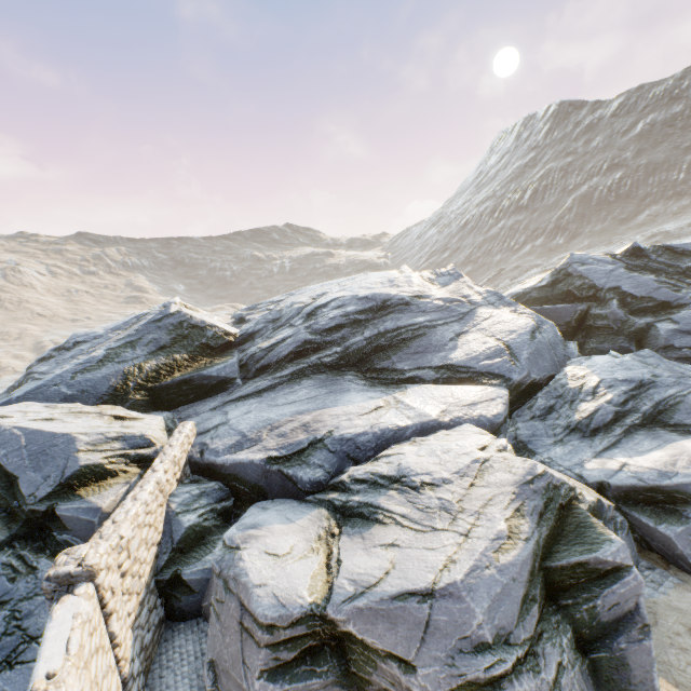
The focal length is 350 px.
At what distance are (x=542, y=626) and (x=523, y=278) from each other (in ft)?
208

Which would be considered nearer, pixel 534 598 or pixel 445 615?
pixel 445 615

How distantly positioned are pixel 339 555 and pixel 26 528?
6900 mm

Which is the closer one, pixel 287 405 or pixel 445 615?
pixel 445 615

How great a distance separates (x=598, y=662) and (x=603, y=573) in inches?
49.2

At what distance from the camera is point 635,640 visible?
5207 millimetres

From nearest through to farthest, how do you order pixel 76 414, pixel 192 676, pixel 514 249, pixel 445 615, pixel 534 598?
pixel 445 615 → pixel 534 598 → pixel 192 676 → pixel 76 414 → pixel 514 249

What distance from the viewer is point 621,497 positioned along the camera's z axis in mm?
8531

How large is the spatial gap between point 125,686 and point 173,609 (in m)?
1.96

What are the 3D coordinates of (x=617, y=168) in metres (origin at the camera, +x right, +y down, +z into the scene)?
(55.80, -36.28, 71.00)

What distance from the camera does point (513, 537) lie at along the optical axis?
5.22 meters

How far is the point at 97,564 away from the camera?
536 cm

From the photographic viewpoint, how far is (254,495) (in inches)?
369

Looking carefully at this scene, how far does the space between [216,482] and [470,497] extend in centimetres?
717

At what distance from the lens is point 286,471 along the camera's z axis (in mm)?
8672

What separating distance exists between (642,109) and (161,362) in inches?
4241

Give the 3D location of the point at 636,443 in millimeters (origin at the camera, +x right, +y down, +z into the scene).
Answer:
(7994, 2685, 9492)

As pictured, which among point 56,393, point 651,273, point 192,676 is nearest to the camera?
point 192,676

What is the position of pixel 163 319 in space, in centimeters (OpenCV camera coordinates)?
(-777, -113, 1476)

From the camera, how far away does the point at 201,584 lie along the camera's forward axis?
7637 mm

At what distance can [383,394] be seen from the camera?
1163 centimetres

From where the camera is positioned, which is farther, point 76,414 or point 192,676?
point 76,414

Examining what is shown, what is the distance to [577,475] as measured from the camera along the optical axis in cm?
920
